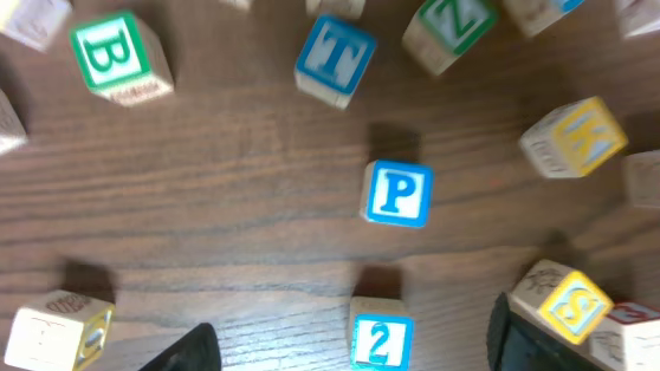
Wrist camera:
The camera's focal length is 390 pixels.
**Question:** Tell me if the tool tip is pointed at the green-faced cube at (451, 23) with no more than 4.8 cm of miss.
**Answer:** no

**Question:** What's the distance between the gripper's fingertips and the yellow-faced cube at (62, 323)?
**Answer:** 16.0 cm

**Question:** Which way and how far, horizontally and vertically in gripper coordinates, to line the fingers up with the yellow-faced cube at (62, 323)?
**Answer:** left 13.5 cm / down 5.2 cm

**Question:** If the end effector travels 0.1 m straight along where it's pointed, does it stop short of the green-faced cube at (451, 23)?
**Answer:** yes

